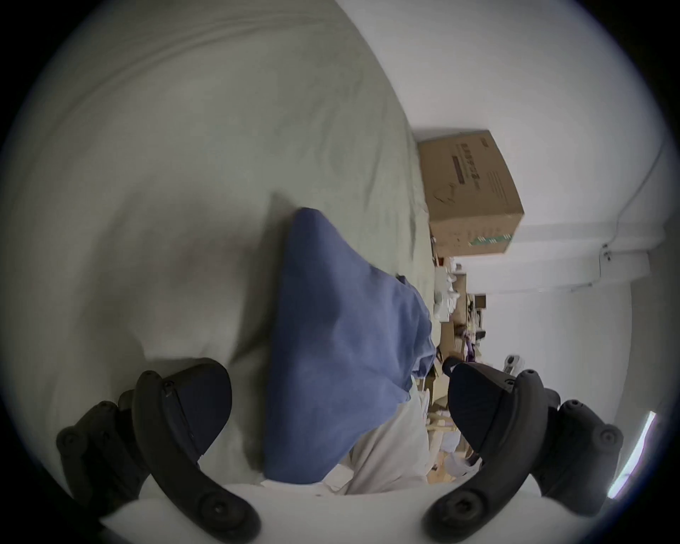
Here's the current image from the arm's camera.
Prompt: Which one is more in the foreground, the spot at x=358, y=170 or the spot at x=435, y=425?
Response: spot at x=358, y=170

Prompt: please estimate depth for the spot at x=412, y=187
Report lengths in centimeters.
Response: 51.4

Prompt: Which of these is closer to the viewer: the spot at x=217, y=196 or the spot at x=287, y=195?
Response: spot at x=217, y=196

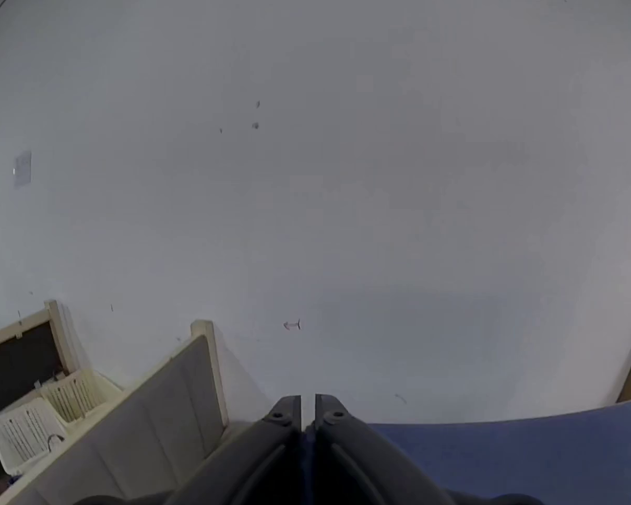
Prompt: Which one is more in the foreground, the spot at x=122, y=158 or the spot at x=499, y=358?
Response: spot at x=499, y=358

Prompt: please estimate depth for the spot at x=402, y=263
Report lengths in centimeters.
Response: 73.2

Prompt: Which of these is closer to the viewer: the spot at x=403, y=77 or the spot at x=99, y=142?
Response: spot at x=403, y=77

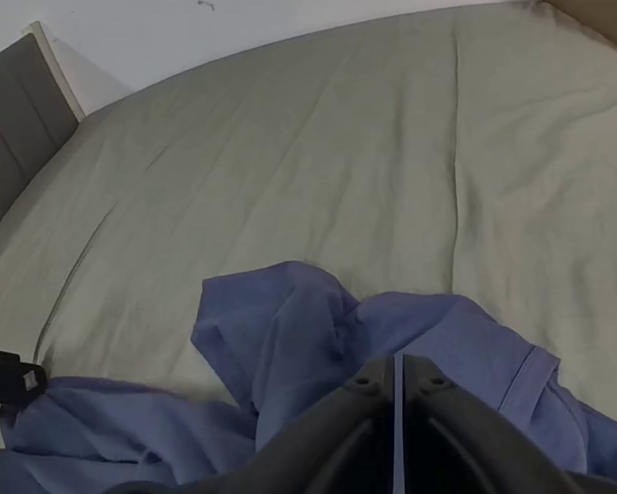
Prompt: Which one is more in the foreground, the spot at x=577, y=277 or the spot at x=291, y=180?
Response: spot at x=577, y=277

Prompt: please estimate depth for the spot at x=417, y=237
Report lengths in centimeters.
Response: 31.3

Prompt: Which of these is closer to the viewer: the spot at x=351, y=341 or the spot at x=267, y=273?
Response: spot at x=351, y=341

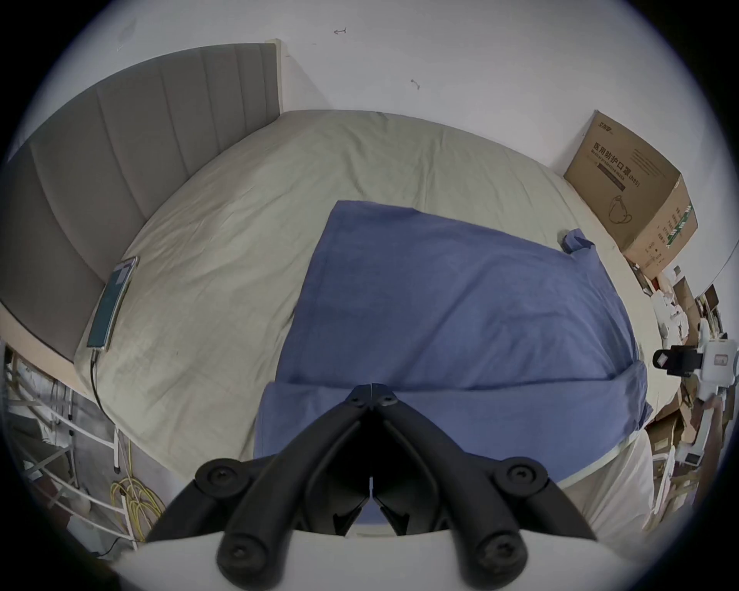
Prompt: Which one is more in the foreground, the spot at x=239, y=204 or the spot at x=372, y=330?
Response: spot at x=372, y=330

Prompt: please estimate depth for the spot at x=318, y=339
Report lengths in centimeters.
Response: 20.0

Prompt: Which of these is closer to the viewer: the spot at x=509, y=297 or the spot at x=189, y=363?
Response: spot at x=189, y=363

